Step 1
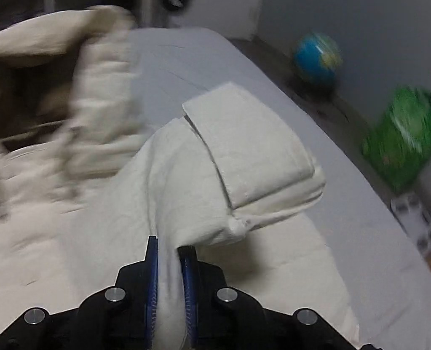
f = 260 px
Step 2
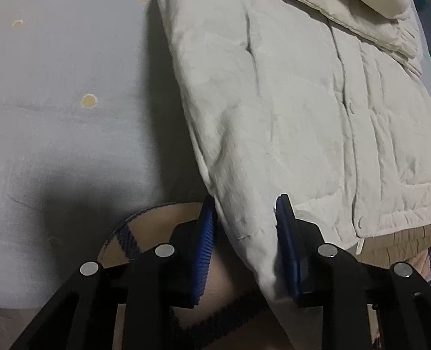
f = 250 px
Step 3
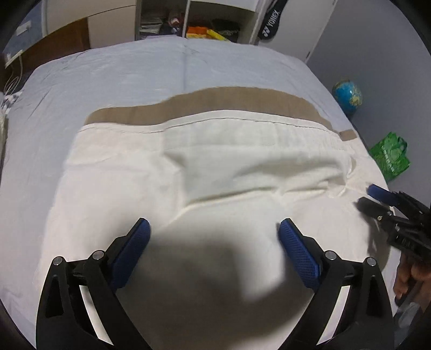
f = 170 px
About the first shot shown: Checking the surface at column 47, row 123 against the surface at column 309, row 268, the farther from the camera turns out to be the surface at column 47, row 123.
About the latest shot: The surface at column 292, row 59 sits 24.8 in from the camera.
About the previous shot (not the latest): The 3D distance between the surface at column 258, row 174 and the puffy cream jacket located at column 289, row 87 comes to 5.3 in.
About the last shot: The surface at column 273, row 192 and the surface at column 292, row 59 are 33.8 in apart.
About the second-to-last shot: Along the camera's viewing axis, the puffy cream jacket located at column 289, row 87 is 8.2 in out.
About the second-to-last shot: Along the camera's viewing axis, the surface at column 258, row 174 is 4.3 in out.
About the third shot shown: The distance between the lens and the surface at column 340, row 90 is 36.5 in.
